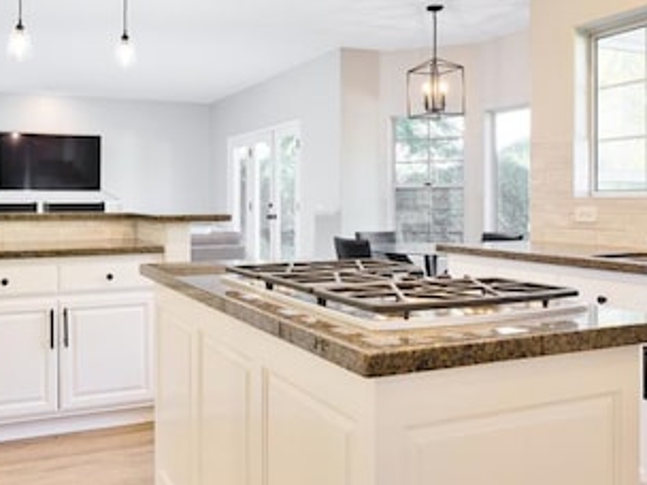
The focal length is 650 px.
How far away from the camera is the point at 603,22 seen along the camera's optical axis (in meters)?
3.37

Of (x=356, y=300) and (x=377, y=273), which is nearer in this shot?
(x=356, y=300)

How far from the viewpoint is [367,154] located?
6.80 m

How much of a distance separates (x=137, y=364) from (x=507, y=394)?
2487 mm

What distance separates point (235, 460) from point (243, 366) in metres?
0.26

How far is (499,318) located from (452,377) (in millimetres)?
208

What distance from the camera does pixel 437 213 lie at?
269 inches

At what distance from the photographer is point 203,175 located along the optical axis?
10118 mm

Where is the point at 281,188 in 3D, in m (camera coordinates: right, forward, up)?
(-0.55, 8.03, 0.69)

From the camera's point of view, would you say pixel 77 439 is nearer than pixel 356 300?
No

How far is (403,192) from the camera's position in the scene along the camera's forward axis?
6921mm

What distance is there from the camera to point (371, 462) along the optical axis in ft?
3.69

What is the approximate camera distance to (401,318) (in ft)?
4.17

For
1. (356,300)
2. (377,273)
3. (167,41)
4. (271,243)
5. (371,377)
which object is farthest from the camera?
(271,243)

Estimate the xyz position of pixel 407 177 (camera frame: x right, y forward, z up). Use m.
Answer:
(0.84, 6.91, 0.70)

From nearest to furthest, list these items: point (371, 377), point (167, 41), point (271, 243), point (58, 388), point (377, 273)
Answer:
point (371, 377), point (377, 273), point (58, 388), point (167, 41), point (271, 243)

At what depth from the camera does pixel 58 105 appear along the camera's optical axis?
356 inches

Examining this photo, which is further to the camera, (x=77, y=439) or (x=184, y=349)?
(x=77, y=439)

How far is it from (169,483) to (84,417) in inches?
50.0

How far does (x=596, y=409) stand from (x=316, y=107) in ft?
19.9

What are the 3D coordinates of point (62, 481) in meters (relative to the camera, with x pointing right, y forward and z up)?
(-1.10, 2.66, -1.00)

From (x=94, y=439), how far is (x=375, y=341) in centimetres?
249

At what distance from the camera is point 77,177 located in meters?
9.15
